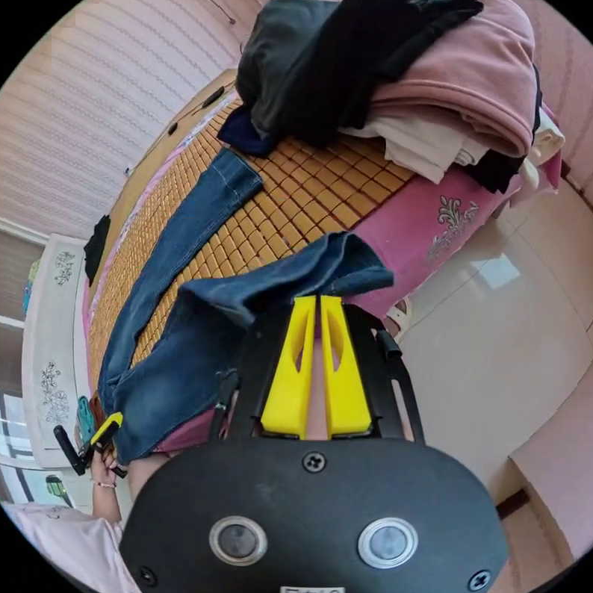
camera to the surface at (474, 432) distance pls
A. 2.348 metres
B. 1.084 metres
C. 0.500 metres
C. 0.500 metres
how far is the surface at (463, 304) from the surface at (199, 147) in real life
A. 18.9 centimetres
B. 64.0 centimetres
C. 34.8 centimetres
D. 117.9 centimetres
D. 117.9 centimetres
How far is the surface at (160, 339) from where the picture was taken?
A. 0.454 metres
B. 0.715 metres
A. 0.454 metres
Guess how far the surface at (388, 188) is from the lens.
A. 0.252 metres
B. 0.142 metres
A. 0.252 metres
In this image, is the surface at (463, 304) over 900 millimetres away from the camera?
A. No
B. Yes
A. No
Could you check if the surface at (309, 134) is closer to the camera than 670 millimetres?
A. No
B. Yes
B. Yes
